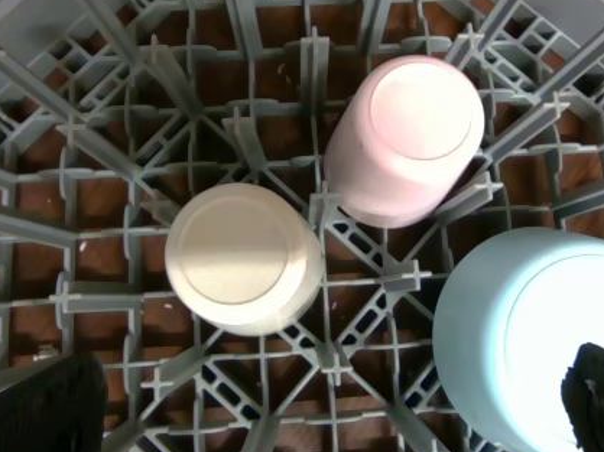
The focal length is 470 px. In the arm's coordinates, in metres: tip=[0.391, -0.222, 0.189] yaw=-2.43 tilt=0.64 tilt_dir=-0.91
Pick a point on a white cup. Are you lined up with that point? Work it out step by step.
White cup: at (243, 263)
Where the gripper would land if it went straight down: (317, 343)
Offset right in the image ≈ -0.031 m
Offset up in the image ≈ 0.035 m
Image right, in the arm's axes = (cos(yaw), sin(yaw)) = (cos(-2.43), sin(-2.43)) = (-0.757, -0.653)
Image up, in the arm's axes = (-sin(yaw), cos(yaw)) = (0.653, -0.757)
Move = offset right × image right + offset up × image up = -0.031 × (-0.757, -0.653) + 0.035 × (0.653, -0.757) = (0.046, -0.006) m
Goal = tip + move = (0.391, -0.222) + (0.046, -0.006) = (0.437, -0.228) m
Distance to move = √(0.046² + (-0.006)²) = 0.046 m
Lined up (within 0.02 m)? 0.046 ≥ 0.02, so no
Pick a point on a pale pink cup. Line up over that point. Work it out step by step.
Pale pink cup: at (408, 135)
Where the gripper would land if it went straight down: (317, 343)
Offset right in the image ≈ 0.036 m
Offset up in the image ≈ 0.091 m
Image right, in the arm's axes = (cos(yaw), sin(yaw)) = (cos(-2.43), sin(-2.43)) = (-0.757, -0.653)
Image up, in the arm's axes = (-sin(yaw), cos(yaw)) = (0.653, -0.757)
Move = offset right × image right + offset up × image up = 0.036 × (-0.757, -0.653) + 0.091 × (0.653, -0.757) = (0.032, -0.092) m
Goal = tip + move = (0.391, -0.222) + (0.032, -0.092) = (0.423, -0.314) m
Distance to move = √(0.032² + (-0.092)²) = 0.097 m
Lined up before the move (within 0.02 m)? 0.097 ≥ 0.02, so no
